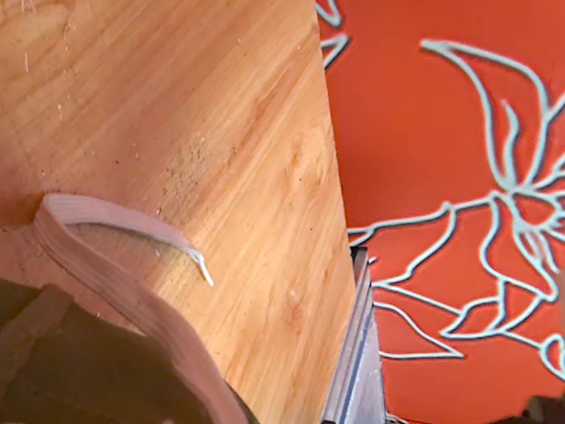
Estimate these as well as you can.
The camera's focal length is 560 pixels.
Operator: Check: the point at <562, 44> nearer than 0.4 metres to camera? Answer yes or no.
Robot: no
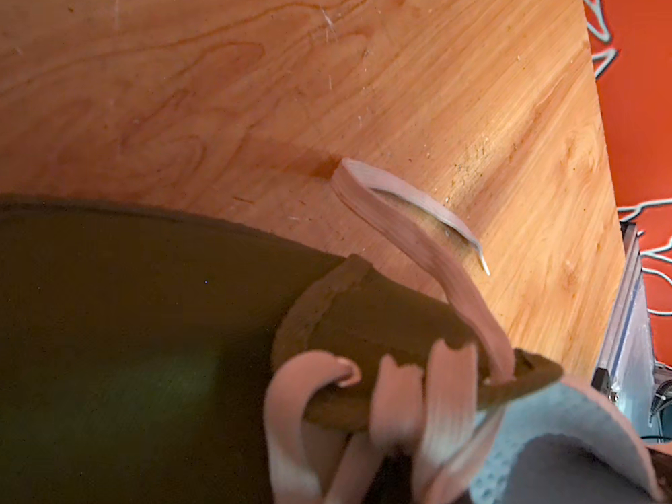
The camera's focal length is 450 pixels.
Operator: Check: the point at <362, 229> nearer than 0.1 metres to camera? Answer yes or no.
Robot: no
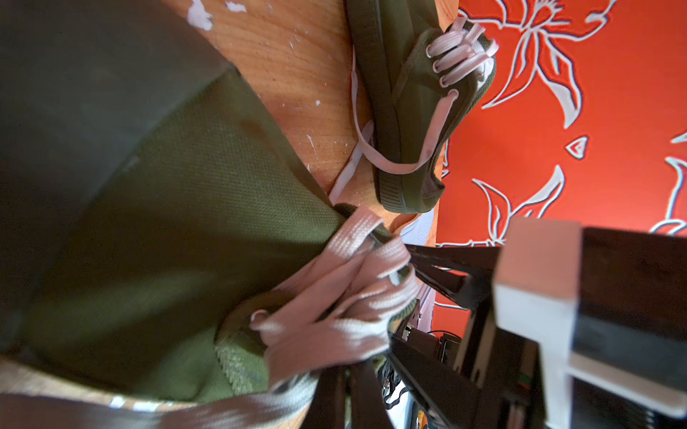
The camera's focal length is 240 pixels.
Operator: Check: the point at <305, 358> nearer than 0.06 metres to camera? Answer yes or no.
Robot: no
